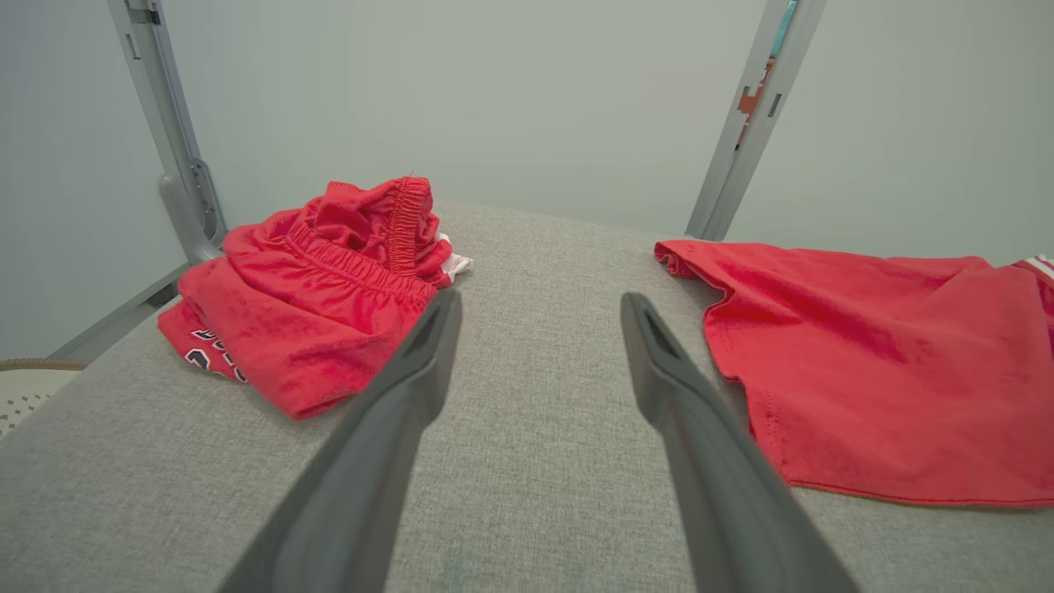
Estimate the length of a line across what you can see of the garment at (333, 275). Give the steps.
Physical size ≈ 15.9 cm
Endpoints: (226, 375), (429, 188)
Size in the image = √((429 - 226)² + (375 - 188)²) = 276 px
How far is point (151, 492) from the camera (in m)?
0.17
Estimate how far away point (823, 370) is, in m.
0.26
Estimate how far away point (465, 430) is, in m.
0.20
